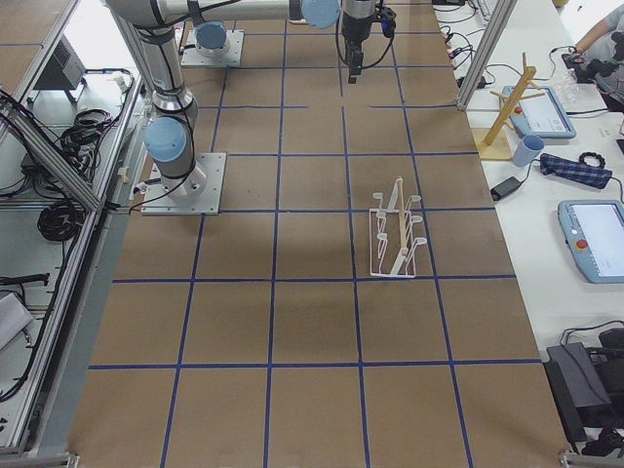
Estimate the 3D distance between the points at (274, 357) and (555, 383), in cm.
72.0
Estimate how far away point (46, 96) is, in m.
2.411
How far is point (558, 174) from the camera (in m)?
1.326
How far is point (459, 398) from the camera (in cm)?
90.0
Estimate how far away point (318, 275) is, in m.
1.069
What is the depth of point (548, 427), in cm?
86.8
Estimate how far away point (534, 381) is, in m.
0.917
